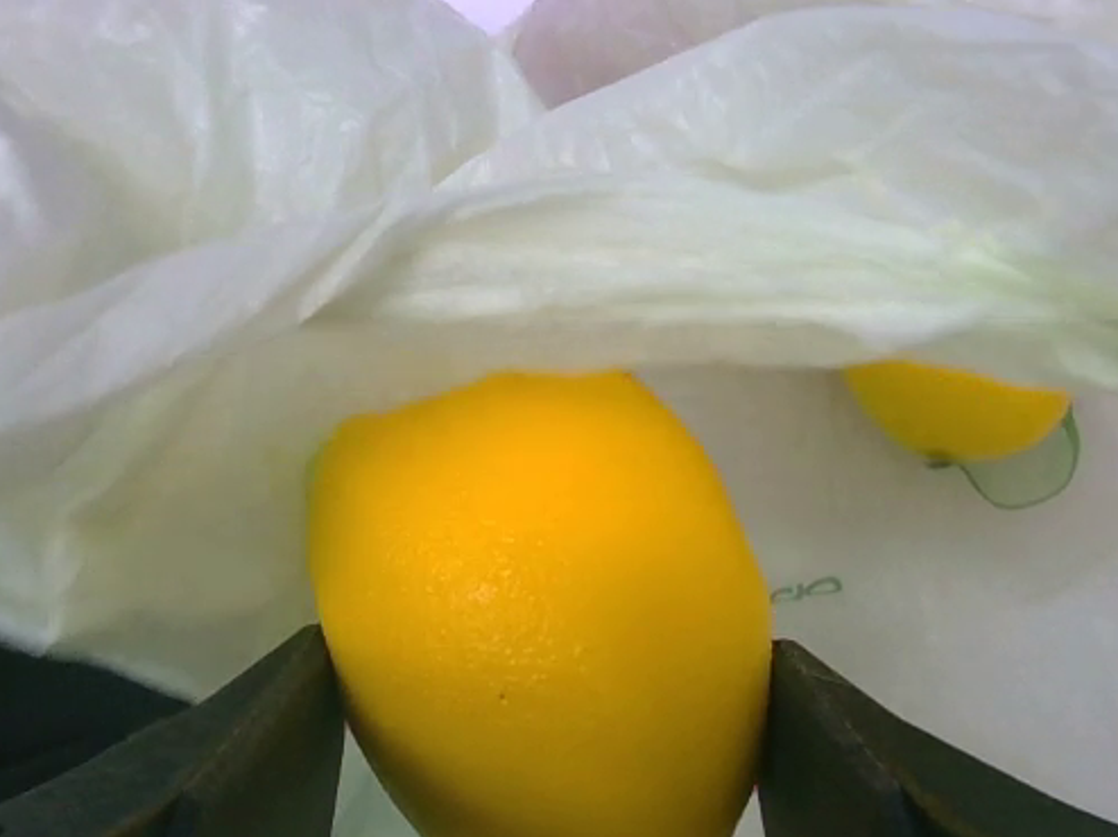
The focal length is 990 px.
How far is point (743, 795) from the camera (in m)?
0.131
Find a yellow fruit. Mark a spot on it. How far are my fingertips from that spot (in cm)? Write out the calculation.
Where the fingertips would meet: at (549, 655), depth ≈ 14.9 cm
Yellow fruit: at (532, 564), depth ≈ 11.9 cm
Ahead = object depth - fingertip depth = 11.9 - 14.9 = -3.0 cm
Right of the fingertips ≈ -0.1 cm
Down from the fingertips ≈ -1.5 cm
Total distance = √(ahead² + right² + down²) = √((-3.0)² + (-0.1)² + (-1.5)²) = 3.4 cm
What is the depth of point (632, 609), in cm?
11.9
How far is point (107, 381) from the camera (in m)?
0.119
